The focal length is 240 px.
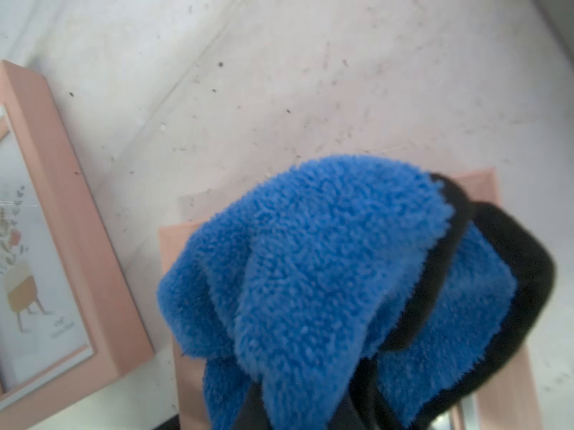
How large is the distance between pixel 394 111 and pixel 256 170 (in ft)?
0.229

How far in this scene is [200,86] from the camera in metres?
0.134

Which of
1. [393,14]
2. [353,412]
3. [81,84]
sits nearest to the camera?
[353,412]

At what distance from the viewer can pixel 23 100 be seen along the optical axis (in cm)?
15.4

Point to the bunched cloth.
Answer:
(307,260)

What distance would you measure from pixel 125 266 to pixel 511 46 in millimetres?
220

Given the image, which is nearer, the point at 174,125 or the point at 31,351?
the point at 174,125

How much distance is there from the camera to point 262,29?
12.3 centimetres

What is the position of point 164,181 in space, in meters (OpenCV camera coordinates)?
(-0.071, -0.019, 0.143)

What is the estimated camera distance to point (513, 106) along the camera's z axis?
92mm

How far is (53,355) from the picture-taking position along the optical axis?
154 mm

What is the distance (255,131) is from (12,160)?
17.7cm

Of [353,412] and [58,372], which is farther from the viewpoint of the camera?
[58,372]

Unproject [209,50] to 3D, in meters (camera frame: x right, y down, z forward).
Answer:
(-0.042, -0.084, 0.132)

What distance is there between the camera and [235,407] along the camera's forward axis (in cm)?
8.5

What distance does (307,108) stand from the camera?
0.383 feet

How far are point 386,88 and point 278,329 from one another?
0.338 ft

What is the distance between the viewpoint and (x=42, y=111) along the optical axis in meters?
0.158
